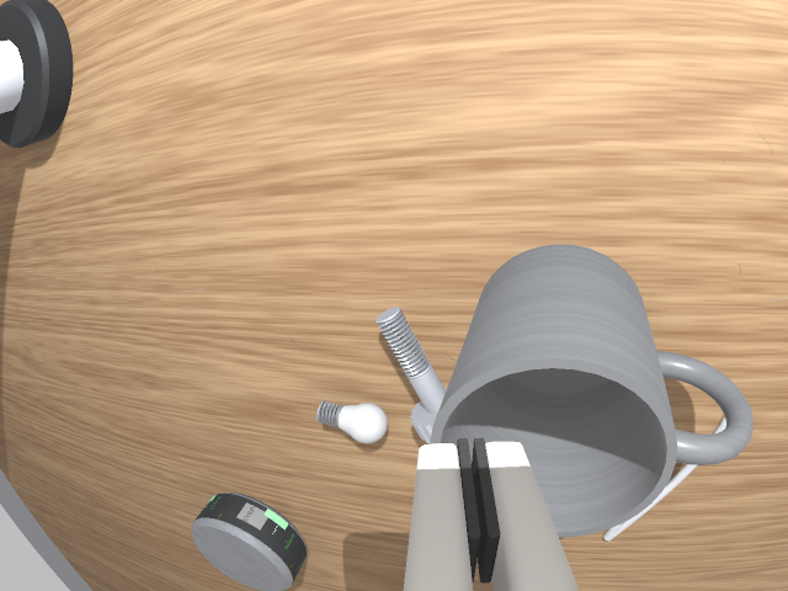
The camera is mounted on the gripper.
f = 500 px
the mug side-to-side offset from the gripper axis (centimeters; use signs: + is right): +6
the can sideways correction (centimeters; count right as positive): -12
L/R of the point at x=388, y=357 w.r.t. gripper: left
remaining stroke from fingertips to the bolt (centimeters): 11
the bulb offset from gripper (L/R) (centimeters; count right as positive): -4
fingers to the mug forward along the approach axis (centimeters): 9
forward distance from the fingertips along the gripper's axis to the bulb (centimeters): 12
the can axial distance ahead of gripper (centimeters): 13
